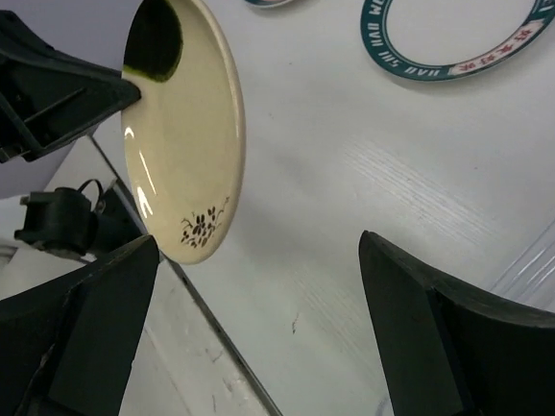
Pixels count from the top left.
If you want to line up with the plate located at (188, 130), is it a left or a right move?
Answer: left
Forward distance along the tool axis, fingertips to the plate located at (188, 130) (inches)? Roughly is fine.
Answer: 4
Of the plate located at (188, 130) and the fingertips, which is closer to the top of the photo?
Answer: the plate located at (188, 130)
